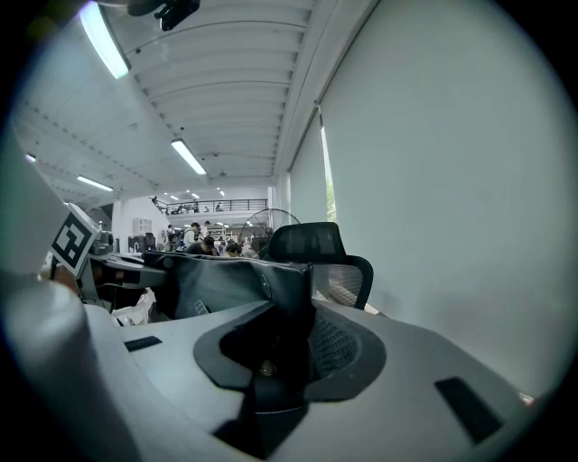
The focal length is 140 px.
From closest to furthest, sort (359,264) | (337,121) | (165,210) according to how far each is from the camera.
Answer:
(359,264), (337,121), (165,210)

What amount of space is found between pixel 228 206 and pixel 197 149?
2390mm

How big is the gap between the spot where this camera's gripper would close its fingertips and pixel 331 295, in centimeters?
51.6

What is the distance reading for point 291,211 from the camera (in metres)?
2.841

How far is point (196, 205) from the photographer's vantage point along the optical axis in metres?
4.074

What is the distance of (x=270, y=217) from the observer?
5.545 feet

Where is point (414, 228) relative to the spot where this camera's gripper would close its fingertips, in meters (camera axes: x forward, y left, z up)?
(0.380, -0.544, 0.073)

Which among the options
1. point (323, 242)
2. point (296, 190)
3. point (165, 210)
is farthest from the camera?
point (165, 210)

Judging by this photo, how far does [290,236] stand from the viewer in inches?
25.73

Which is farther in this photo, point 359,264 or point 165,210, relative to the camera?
point 165,210

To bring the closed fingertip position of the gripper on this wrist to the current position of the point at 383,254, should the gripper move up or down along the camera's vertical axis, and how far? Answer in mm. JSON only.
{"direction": "down", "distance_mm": 66}

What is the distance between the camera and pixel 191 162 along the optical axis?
81.63 inches

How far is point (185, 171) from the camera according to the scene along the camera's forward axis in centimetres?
285.5

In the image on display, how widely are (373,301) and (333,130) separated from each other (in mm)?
1414

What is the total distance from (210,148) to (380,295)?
3.379 m

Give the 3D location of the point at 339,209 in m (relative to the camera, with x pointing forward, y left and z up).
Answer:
(1.103, -0.386, 0.196)

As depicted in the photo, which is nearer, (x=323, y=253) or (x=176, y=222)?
(x=323, y=253)

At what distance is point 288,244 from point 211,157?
10.269ft

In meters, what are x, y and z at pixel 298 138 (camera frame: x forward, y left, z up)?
(1.906, -0.088, 1.494)

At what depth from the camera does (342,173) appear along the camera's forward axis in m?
1.015

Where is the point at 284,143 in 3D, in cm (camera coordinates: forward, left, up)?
(213.5, 15.4, 157.5)

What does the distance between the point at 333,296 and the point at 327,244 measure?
0.225 m

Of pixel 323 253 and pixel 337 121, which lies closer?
pixel 323 253

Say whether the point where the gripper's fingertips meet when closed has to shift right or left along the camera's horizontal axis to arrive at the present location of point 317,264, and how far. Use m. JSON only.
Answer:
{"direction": "right", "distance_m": 0.117}

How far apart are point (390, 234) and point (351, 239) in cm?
34.5

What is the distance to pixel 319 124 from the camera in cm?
131.6

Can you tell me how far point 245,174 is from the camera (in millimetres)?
3637
